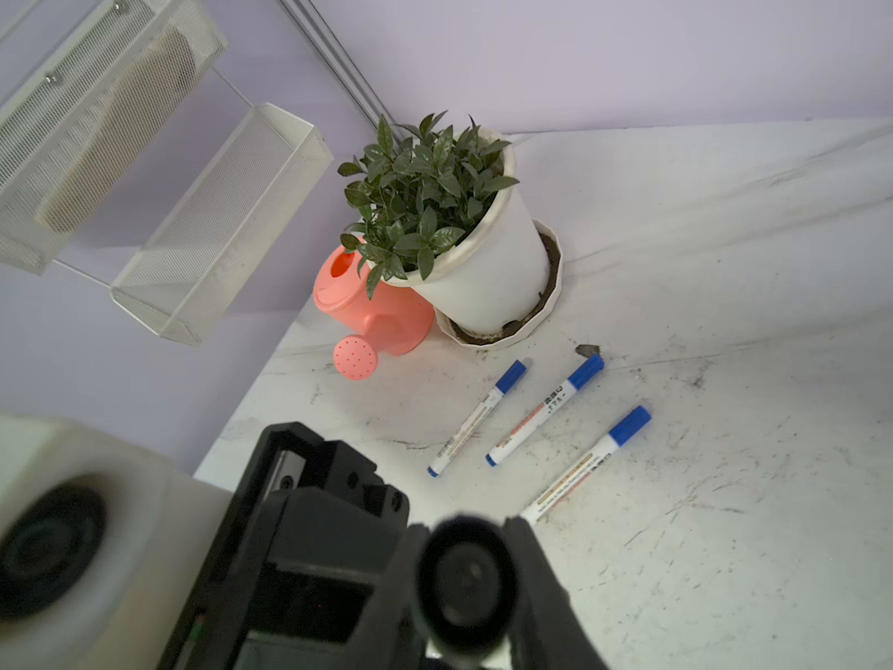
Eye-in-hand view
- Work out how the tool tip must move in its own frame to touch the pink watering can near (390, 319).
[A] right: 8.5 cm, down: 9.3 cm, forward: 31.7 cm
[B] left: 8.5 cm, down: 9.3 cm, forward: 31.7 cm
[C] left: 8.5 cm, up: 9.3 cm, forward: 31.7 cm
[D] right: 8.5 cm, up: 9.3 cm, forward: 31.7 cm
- [B] left: 8.5 cm, down: 9.3 cm, forward: 31.7 cm
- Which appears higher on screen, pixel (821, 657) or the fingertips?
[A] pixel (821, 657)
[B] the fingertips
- [B] the fingertips
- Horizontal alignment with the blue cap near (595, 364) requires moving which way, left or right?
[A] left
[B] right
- [B] right
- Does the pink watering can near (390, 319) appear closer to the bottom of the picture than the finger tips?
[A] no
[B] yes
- [A] no
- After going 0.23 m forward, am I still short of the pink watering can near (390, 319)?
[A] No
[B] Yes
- [B] Yes
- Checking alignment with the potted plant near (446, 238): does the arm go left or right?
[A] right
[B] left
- [B] left
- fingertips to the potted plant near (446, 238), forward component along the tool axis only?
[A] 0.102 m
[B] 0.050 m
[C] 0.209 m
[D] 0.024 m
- [C] 0.209 m
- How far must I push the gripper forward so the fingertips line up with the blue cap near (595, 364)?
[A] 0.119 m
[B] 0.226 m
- [B] 0.226 m
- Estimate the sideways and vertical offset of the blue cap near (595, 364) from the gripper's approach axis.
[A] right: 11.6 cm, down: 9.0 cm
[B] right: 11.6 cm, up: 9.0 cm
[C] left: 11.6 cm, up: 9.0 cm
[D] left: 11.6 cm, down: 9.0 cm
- [A] right: 11.6 cm, down: 9.0 cm
